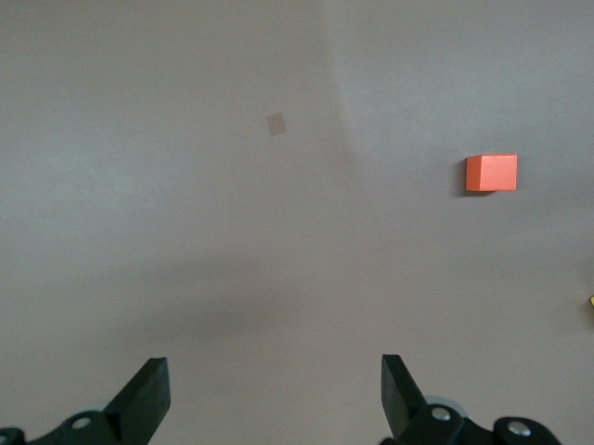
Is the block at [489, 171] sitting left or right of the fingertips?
Right.
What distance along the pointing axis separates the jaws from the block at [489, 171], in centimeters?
33.2 cm.
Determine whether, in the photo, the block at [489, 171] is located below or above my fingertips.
Above.
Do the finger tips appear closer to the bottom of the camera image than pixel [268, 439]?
No.
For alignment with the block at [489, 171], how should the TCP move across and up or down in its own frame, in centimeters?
Right by 26.7 cm / up by 10.8 cm.
